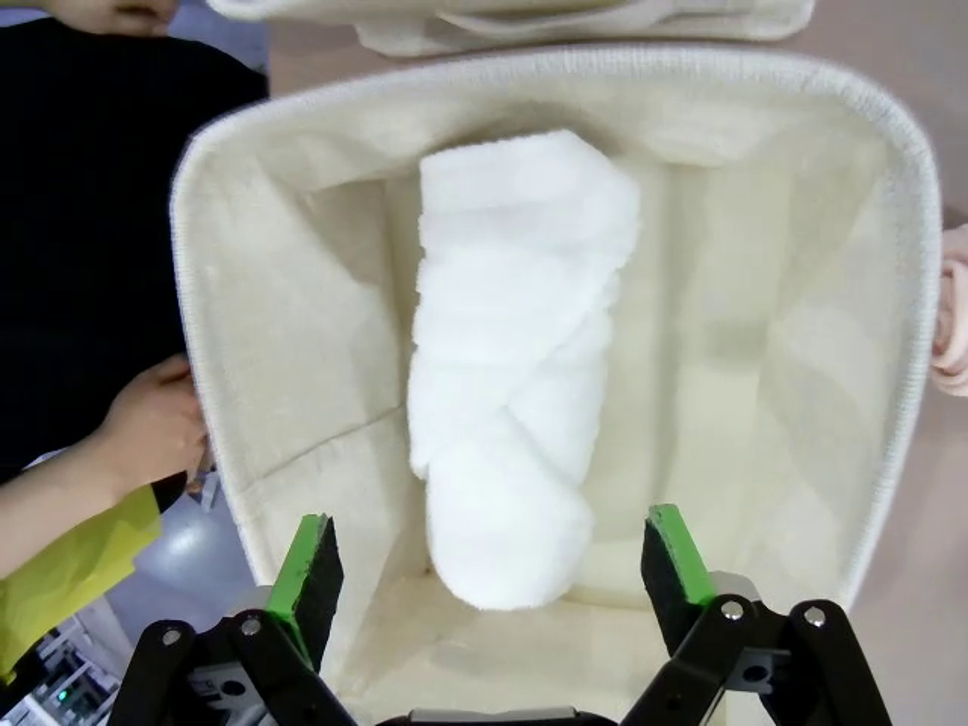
The true width of the white towel is 8.0 cm.
The white towel appears at a camera distance of 20.6 cm.
